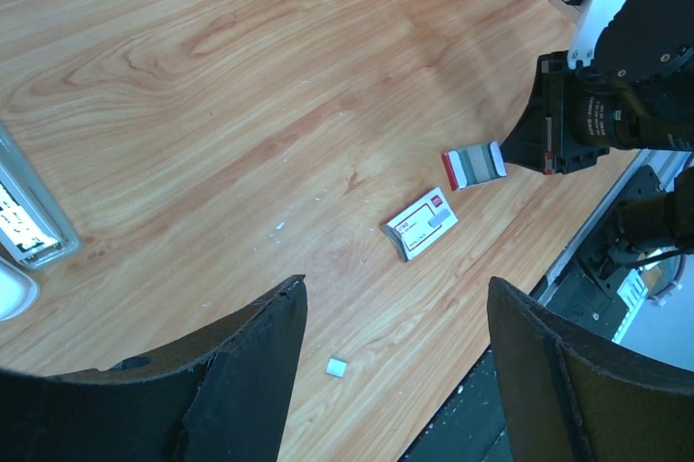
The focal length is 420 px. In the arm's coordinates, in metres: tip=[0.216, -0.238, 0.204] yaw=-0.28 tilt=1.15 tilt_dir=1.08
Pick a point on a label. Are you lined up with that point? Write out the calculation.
Label: pixel (18, 224)
Going straight down, the gripper lands at: (287, 304)
Gap right in the image ≈ -0.158 m
Gap up in the image ≈ 0.038 m
Image right, in the arm's axes = (cos(yaw), sin(yaw)) = (cos(-0.28), sin(-0.28)) = (0.961, -0.276)
Image up, in the arm's axes = (-sin(yaw), cos(yaw)) = (0.276, 0.961)
Move = gap right * image right + gap up * image up = -0.158 * (0.961, -0.276) + 0.038 * (0.276, 0.961) = (-0.141, 0.080) m
Goal = tip + move = (0.216, -0.238) + (-0.141, 0.080) = (0.075, -0.158) m
Length of the move = sqrt((-0.141)^2 + 0.080^2) = 0.162 m
Lined up (within 0.02 m)? 0.162 >= 0.02, so no
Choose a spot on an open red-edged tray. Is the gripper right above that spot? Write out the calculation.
Open red-edged tray: pixel (473, 164)
Going straight down, the gripper lands at: (287, 304)
Gap right in the image ≈ 0.174 m
Gap up in the image ≈ 0.144 m
Image right, in the arm's axes = (cos(yaw), sin(yaw)) = (cos(-0.28), sin(-0.28)) = (0.961, -0.276)
Image up, in the arm's axes = (-sin(yaw), cos(yaw)) = (0.276, 0.961)
Move = gap right * image right + gap up * image up = 0.174 * (0.961, -0.276) + 0.144 * (0.276, 0.961) = (0.207, 0.090) m
Goal = tip + move = (0.216, -0.238) + (0.207, 0.090) = (0.423, -0.148) m
Length of the move = sqrt(0.207^2 + 0.090^2) = 0.226 m
Lined up (within 0.02 m)? 0.226 >= 0.02, so no
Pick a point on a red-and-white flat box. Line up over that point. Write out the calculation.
Red-and-white flat box: pixel (420, 222)
Going straight down, the gripper lands at: (287, 304)
Gap right in the image ≈ 0.112 m
Gap up in the image ≈ 0.076 m
Image right, in the arm's axes = (cos(yaw), sin(yaw)) = (cos(-0.28), sin(-0.28)) = (0.961, -0.276)
Image up, in the arm's axes = (-sin(yaw), cos(yaw)) = (0.276, 0.961)
Move = gap right * image right + gap up * image up = 0.112 * (0.961, -0.276) + 0.076 * (0.276, 0.961) = (0.129, 0.042) m
Goal = tip + move = (0.216, -0.238) + (0.129, 0.042) = (0.345, -0.196) m
Length of the move = sqrt(0.129^2 + 0.042^2) = 0.136 m
Lined up before moving (within 0.02 m)? 0.136 >= 0.02, so no
